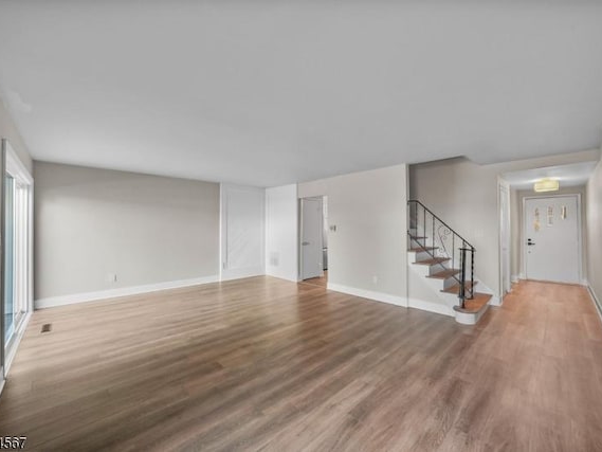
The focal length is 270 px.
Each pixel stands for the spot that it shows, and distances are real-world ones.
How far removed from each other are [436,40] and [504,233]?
482 cm

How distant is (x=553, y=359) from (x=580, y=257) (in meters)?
5.01

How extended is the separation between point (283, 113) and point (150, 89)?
111 centimetres

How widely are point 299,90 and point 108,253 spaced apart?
500cm

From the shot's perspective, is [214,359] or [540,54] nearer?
[540,54]

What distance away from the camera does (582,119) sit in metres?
2.61

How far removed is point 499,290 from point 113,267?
6.97 m

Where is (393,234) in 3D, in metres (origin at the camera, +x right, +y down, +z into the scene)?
(1.63, 0.15, 4.69)

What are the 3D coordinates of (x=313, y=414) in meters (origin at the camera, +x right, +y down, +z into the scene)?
(0.09, 1.34, 1.91)

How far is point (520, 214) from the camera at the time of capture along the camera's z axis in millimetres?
6523

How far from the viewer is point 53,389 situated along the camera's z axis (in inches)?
90.3

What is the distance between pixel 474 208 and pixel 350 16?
436 cm

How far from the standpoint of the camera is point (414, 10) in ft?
4.43

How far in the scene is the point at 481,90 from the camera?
2.10 meters

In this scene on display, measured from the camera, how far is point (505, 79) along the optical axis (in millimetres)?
1942

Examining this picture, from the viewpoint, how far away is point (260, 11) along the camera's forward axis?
1.37 meters

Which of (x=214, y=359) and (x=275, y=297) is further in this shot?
(x=275, y=297)

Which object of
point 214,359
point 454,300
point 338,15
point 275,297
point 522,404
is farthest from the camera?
point 275,297

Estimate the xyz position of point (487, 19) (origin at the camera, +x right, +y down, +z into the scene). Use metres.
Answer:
(0.99, -1.09, 1.40)

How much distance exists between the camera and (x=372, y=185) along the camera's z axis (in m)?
5.00

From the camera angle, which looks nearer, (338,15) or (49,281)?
(338,15)

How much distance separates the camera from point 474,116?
8.51 ft

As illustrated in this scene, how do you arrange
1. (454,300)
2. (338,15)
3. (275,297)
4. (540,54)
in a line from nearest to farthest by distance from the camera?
(338,15)
(540,54)
(454,300)
(275,297)
